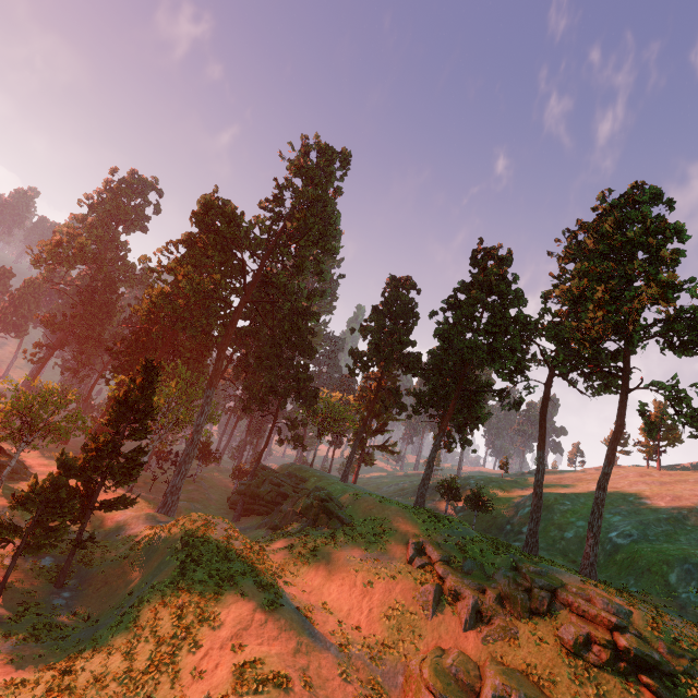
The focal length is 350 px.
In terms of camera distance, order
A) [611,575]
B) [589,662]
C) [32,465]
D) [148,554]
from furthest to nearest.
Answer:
1. [32,465]
2. [611,575]
3. [148,554]
4. [589,662]

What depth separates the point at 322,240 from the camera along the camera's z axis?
4972 cm

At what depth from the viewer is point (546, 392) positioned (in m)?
35.4

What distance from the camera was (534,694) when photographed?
675 inches

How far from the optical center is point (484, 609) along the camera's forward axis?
2180 centimetres

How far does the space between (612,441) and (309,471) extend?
110 ft

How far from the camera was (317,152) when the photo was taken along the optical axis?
177 feet

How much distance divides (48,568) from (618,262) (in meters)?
55.2

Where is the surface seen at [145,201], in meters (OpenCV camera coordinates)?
(-43.97, -31.94, 75.44)

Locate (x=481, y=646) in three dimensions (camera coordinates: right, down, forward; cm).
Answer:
(776, 1740, 2044)

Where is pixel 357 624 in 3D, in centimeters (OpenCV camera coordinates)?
(51, 1722, 2183)

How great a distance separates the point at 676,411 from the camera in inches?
1136

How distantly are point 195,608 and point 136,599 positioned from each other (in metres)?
5.08

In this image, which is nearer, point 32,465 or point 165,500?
point 165,500

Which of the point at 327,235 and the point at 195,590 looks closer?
the point at 195,590

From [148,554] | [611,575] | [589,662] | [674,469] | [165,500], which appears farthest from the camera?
[674,469]

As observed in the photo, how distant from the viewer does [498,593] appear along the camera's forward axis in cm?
2223

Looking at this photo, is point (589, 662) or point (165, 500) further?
point (165, 500)

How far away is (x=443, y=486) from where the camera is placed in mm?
44719

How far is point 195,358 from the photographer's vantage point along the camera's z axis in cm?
5469

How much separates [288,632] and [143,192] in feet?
285

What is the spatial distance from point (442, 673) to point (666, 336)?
33.8 m

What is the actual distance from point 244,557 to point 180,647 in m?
6.49
